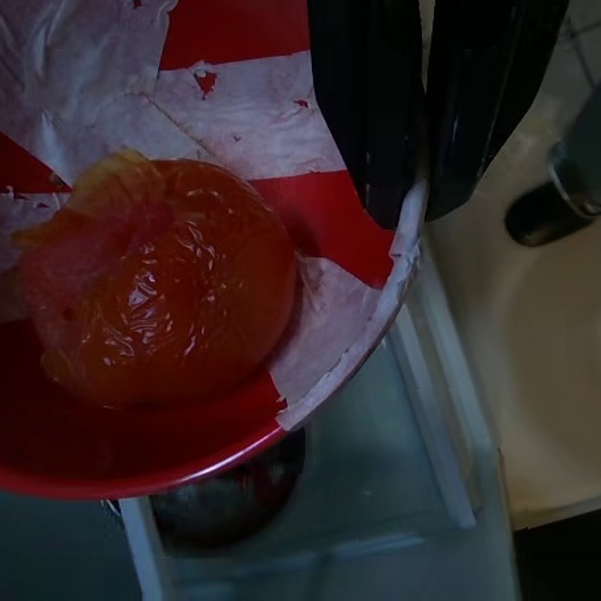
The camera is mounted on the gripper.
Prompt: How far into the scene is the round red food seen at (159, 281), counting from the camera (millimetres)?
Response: Maybe 117 mm.

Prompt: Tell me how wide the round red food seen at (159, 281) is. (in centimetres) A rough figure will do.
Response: I'd put it at 7 cm.

